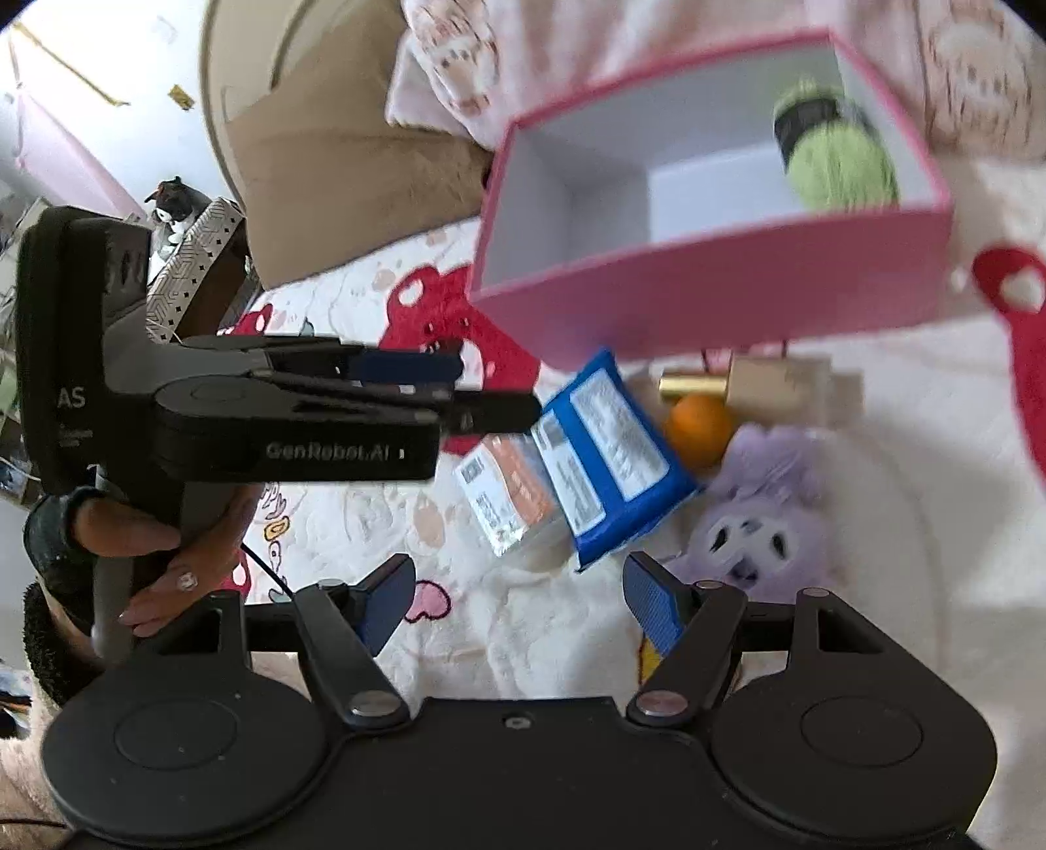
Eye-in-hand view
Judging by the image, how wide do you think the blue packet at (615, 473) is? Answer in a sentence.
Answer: The real width of the blue packet at (615, 473) is roughly 2.8 inches.
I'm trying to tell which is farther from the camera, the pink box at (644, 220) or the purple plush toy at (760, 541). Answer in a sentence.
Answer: Between the pink box at (644, 220) and the purple plush toy at (760, 541), the one lying at greater depth is the pink box.
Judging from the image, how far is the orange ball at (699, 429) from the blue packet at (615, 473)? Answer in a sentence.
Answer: The orange ball at (699, 429) and the blue packet at (615, 473) sit about 2.2 inches from each other.
